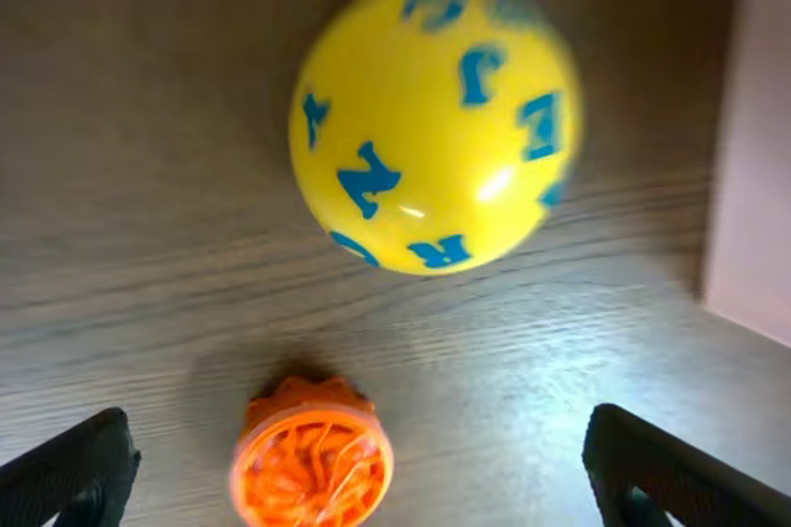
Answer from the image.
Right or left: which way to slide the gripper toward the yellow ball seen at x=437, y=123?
right
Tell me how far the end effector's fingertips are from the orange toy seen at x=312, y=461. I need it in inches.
approx. 2.4 inches
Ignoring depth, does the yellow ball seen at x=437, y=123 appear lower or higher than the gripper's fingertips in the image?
higher
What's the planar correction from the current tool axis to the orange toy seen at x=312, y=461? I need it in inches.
0.6 inches left, then 1.8 inches down
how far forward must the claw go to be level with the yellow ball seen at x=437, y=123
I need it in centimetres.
approx. 1.7 centimetres
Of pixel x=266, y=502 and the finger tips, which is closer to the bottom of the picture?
pixel x=266, y=502
